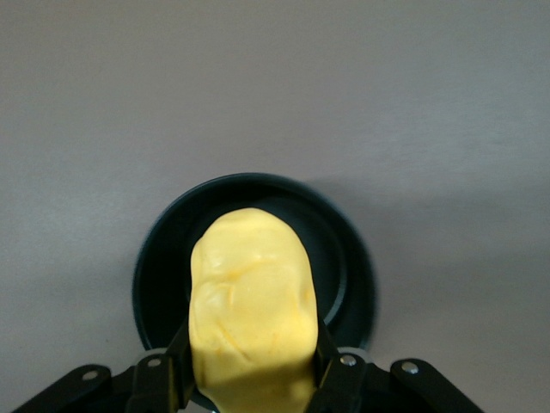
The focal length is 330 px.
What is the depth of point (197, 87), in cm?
31.7
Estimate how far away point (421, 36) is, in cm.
30.2
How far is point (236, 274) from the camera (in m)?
0.119
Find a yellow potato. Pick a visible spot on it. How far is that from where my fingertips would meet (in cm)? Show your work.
Where the fingertips would meet: at (255, 329), depth ≈ 16.4 cm
Yellow potato: at (253, 309), depth ≈ 11.6 cm
Forward = object depth − fingertip depth = 11.6 − 16.4 = -4.8 cm
Right of the fingertips ≈ 0.2 cm
Down from the fingertips ≈ -2.4 cm
Straight-line distance = √(forward² + right² + down²) = √((-4.8)² + 0.2² + (-2.4)²) = 5.4 cm
